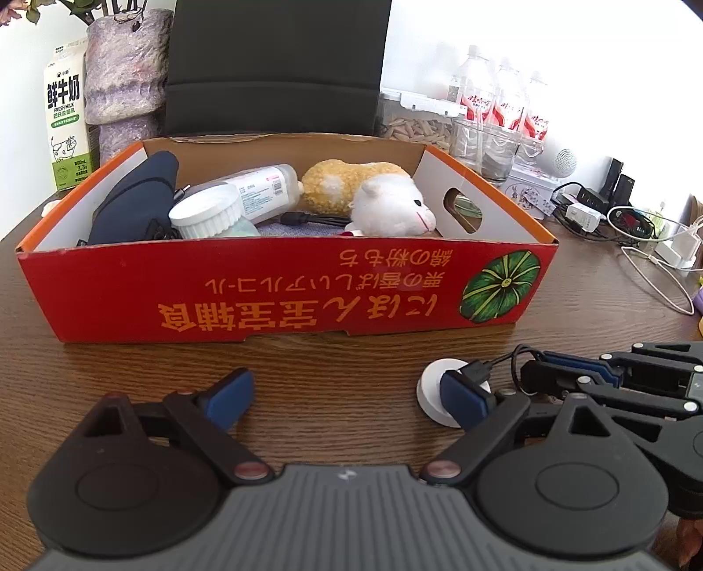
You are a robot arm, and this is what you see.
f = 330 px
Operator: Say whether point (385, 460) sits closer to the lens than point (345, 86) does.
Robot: Yes
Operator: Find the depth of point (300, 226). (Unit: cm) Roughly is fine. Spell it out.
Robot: Twenty-eight centimetres
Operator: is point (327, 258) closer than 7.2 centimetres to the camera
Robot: No
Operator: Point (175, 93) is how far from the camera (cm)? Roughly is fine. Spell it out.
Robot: Thirty centimetres
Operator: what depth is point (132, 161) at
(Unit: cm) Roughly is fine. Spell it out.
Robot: Twenty-five centimetres
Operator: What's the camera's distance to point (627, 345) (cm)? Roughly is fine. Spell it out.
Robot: Twenty-two centimetres
